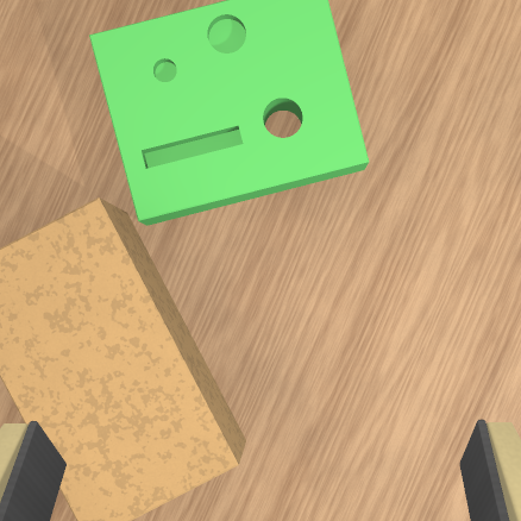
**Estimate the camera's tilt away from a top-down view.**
Approx. 5°.

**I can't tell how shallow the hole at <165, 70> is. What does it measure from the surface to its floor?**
Approx. 3 mm.

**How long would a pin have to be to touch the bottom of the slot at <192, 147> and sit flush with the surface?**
Approx. 5 mm.

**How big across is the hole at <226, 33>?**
Approx. 15 mm.

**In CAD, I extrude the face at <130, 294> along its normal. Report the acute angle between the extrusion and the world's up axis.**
Approx. 0°.

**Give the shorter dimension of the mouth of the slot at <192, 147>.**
Approx. 7 mm.

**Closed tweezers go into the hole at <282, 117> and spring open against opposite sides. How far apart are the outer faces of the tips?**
Approx. 15 mm.

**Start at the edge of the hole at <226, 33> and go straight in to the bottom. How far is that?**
Approx. 3 mm.

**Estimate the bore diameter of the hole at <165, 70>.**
Approx. 9 mm.

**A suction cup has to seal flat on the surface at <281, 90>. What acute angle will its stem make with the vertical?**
Approx. 0°.

